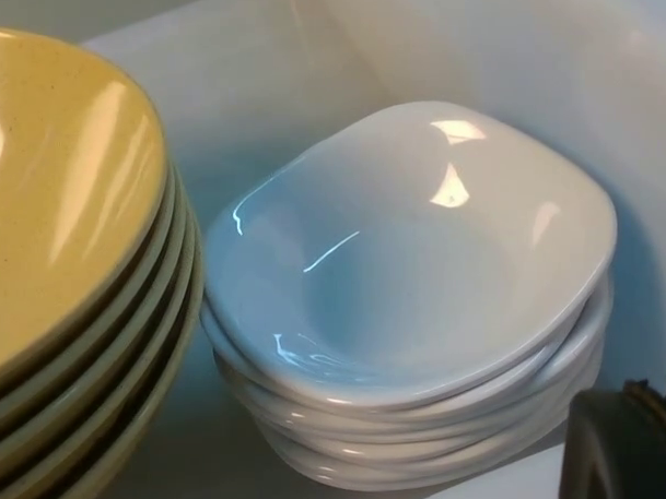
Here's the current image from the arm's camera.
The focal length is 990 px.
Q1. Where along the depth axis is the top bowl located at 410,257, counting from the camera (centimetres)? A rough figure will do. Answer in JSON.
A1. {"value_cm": 35}

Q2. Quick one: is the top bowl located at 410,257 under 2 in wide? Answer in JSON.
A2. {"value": false}

